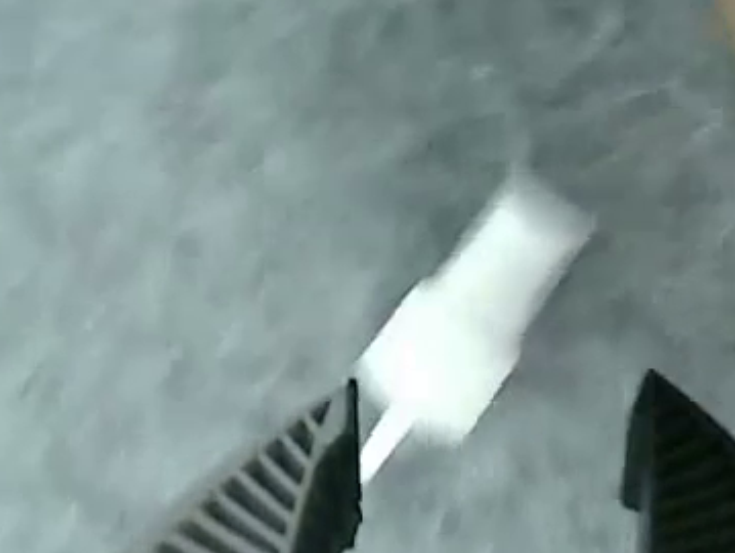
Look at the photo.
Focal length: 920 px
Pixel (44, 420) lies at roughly 20 centimetres from the camera.
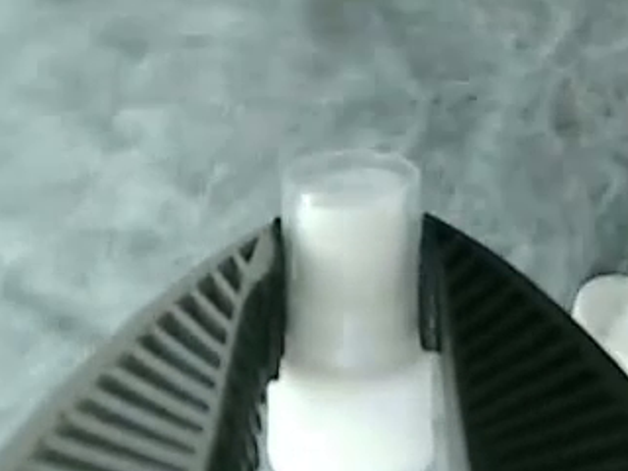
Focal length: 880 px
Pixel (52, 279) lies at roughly 19 centimetres from the camera.
